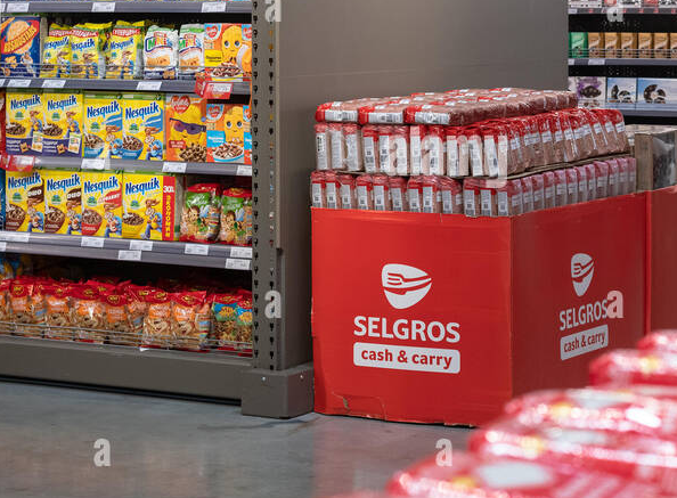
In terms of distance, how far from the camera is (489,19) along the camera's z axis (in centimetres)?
707

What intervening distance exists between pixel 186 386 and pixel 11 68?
157cm

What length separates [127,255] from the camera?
651 centimetres

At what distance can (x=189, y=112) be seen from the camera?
6.41 metres

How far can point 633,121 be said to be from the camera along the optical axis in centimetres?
1004

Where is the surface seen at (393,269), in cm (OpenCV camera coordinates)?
(20, 7, 587)

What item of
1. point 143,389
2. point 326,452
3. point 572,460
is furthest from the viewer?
point 143,389

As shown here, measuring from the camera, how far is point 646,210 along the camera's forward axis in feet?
21.5

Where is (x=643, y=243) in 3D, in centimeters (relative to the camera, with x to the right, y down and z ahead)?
(124, -2, 656)

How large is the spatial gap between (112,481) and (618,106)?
5250 millimetres

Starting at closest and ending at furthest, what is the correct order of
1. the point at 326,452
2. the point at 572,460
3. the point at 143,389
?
1. the point at 572,460
2. the point at 326,452
3. the point at 143,389

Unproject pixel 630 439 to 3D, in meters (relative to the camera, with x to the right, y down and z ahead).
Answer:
(0.31, 0.20, 1.69)

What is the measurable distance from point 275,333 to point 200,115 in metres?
0.94

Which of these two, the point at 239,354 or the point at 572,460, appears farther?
the point at 239,354

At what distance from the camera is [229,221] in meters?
6.42

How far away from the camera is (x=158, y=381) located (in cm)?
648

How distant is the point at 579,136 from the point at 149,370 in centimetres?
193

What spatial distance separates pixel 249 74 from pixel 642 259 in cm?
176

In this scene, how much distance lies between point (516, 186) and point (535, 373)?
27.2 inches

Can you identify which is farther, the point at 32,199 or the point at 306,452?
the point at 32,199

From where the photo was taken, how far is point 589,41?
32.0 ft

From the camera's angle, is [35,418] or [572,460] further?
[35,418]

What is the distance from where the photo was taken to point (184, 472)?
539 centimetres
